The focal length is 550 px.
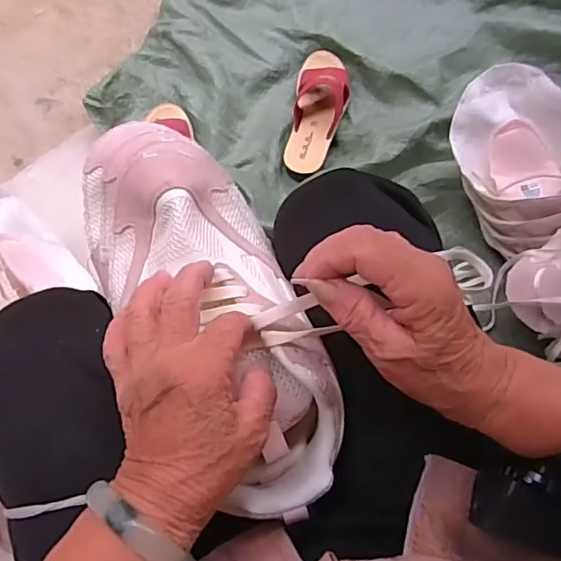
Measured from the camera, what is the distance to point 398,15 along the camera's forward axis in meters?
0.96

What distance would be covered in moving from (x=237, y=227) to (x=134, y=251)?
7.3 centimetres

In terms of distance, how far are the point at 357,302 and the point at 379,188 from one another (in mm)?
152

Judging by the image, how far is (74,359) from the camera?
0.36 m

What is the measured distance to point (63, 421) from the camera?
0.35 meters

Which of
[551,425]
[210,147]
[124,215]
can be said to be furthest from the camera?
[210,147]

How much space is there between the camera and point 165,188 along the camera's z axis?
353 mm

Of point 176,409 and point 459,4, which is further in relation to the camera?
point 459,4

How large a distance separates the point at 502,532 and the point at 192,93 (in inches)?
31.39

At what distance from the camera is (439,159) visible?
34.18 inches

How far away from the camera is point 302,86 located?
89.7 cm

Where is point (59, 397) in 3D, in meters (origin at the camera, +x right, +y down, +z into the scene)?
(-0.143, 0.076, 0.358)

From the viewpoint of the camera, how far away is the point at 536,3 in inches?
37.96

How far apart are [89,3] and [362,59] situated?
1.640 ft

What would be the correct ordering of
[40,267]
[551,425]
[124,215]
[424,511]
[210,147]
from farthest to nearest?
[210,147], [40,267], [124,215], [424,511], [551,425]

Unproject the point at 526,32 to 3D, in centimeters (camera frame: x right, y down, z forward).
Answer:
(40.7, -41.1, 91.5)

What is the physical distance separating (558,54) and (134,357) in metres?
0.91

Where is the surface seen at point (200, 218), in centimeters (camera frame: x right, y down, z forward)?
(-5.2, -4.1, 36.4)

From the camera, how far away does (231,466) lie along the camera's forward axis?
274 millimetres

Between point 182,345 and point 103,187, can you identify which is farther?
point 103,187

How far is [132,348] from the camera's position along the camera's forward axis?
0.30 meters

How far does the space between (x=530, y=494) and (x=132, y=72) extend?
0.83 m

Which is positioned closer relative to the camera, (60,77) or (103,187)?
(103,187)
